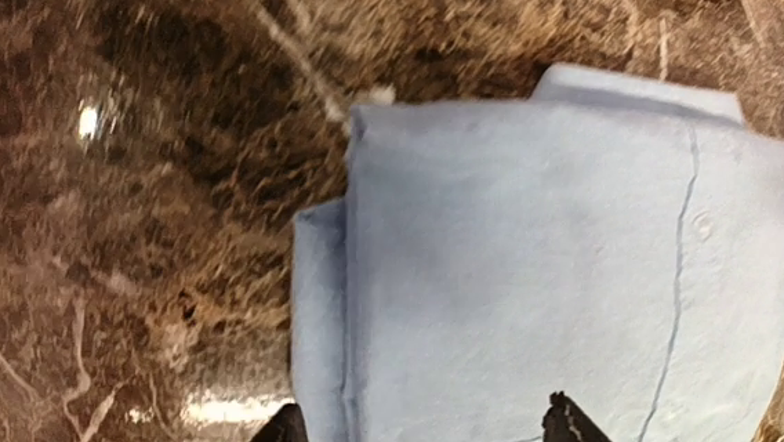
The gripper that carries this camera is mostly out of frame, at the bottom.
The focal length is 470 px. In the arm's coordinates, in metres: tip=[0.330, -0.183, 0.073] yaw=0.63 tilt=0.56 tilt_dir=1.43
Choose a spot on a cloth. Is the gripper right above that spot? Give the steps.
Cloth: pixel (591, 241)
Spot straight below the gripper: (374, 362)
Error right in the picture: about 0.074 m
Error up in the picture: about 0.029 m
Picture right, in the arm's axes = (cos(yaw), sin(yaw)) = (cos(0.63), sin(0.63)) = (0.808, 0.589)
Picture up, in the arm's axes = (-sin(yaw), cos(yaw)) = (-0.589, 0.808)
Move = error right * picture right + error up * picture up = 0.074 * (0.808, 0.589) + 0.029 * (-0.589, 0.808) = (0.043, 0.067) m
Target = tip + move = (0.330, -0.183) + (0.043, 0.067) = (0.373, -0.116) m
Length of the move = sqrt(0.043^2 + 0.067^2) = 0.080 m
Lined up (within 0.02 m)? 0.080 >= 0.02, so no
